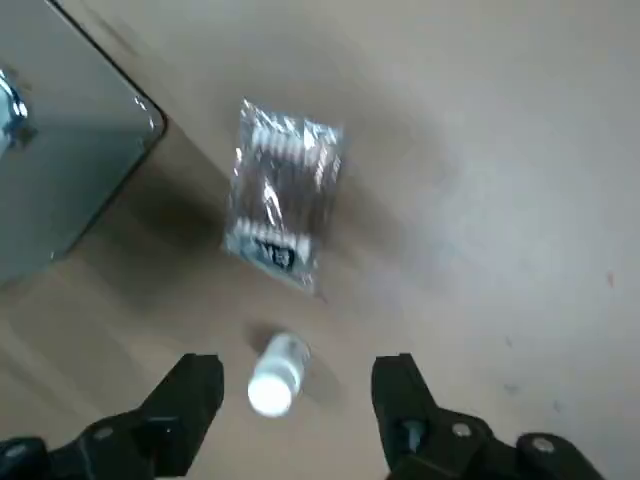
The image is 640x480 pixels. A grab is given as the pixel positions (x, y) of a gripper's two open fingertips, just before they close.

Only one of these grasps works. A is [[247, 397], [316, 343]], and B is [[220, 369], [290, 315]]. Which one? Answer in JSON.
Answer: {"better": "A", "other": "slips"}

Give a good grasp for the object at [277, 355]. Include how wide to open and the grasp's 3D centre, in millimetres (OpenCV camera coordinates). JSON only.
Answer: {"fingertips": [[245, 353], [315, 387]], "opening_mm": 55, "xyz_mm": [-31, 90, 275]}

